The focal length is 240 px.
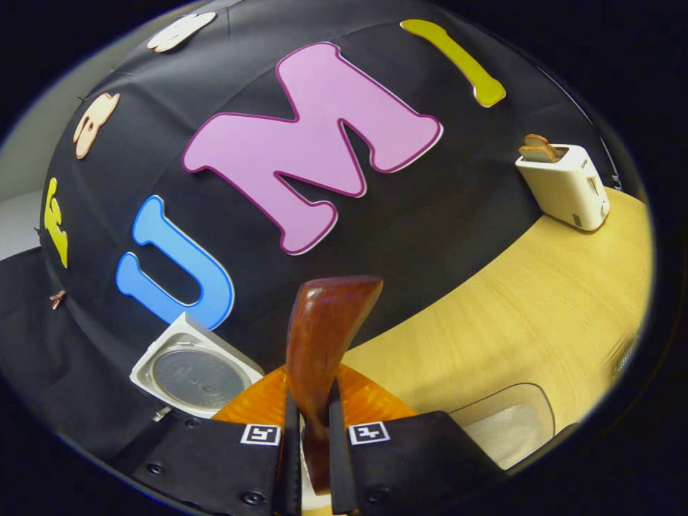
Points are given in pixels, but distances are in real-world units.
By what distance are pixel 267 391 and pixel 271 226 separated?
1.043ft

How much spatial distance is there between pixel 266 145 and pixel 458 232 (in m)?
0.393

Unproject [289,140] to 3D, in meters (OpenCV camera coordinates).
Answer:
(-0.074, -0.204, 0.299)

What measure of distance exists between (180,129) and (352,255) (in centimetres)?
41.9

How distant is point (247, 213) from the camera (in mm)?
350

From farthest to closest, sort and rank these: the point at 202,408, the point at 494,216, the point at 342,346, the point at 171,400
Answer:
the point at 494,216, the point at 202,408, the point at 171,400, the point at 342,346

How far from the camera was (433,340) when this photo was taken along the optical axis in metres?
0.443

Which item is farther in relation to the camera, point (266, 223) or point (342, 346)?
point (266, 223)

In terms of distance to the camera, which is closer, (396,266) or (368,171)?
(368,171)

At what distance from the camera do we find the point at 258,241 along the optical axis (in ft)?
1.231

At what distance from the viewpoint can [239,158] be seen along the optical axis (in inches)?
11.94

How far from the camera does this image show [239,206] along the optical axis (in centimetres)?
34.2

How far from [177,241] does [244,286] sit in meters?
0.168

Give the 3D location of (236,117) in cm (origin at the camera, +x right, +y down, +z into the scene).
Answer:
(-15.7, -25.8, 26.9)

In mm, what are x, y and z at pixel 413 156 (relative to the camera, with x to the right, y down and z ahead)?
(122, -188, 332)

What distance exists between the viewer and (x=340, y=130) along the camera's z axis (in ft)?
0.984

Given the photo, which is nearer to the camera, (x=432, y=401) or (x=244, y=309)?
(x=432, y=401)

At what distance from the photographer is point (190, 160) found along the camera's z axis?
29.1cm

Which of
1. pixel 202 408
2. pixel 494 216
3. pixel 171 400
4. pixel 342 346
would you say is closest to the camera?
pixel 342 346

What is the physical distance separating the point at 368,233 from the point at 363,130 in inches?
7.81

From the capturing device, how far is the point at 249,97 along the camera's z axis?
0.256 metres

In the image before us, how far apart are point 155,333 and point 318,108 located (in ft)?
2.315

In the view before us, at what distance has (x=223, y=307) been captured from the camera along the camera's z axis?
417mm
